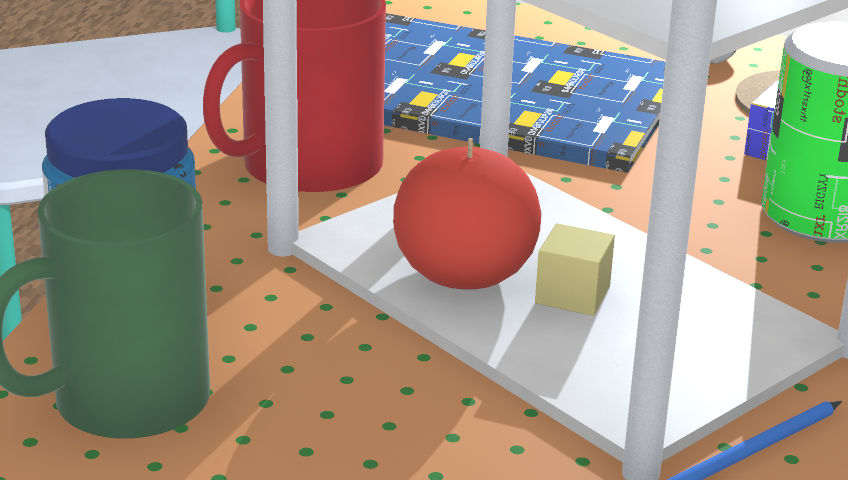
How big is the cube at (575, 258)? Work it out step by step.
Actual size ≈ 4.4 cm
Endpoints: (565, 309), (582, 228)
Size in pixels = sqrt((582 - 565)^2 + (309 - 228)^2) = 83 px
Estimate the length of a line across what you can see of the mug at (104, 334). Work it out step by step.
Actual size ≈ 12.5 cm
Endpoints: (104, 171), (104, 436)
Size in pixels = 436 - 171 = 265 px
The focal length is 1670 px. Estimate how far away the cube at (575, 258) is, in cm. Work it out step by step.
Depth = focal length * actual size / size in pixels = 1670 * 4.4 / 83 = 88.5 cm
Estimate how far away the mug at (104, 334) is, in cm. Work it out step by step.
Depth = focal length * actual size / size in pixels = 1670 * 12.5 / 265 = 78.8 cm
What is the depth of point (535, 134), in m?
1.054
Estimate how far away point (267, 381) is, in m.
0.825
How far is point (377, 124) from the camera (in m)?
1.009
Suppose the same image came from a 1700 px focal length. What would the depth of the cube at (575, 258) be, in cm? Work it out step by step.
Depth = focal length * actual size / size in pixels = 1700 * 4.4 / 83 = 90.1 cm
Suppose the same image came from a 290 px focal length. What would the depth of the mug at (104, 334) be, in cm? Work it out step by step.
Depth = focal length * actual size / size in pixels = 290 * 12.5 / 265 = 13.7 cm
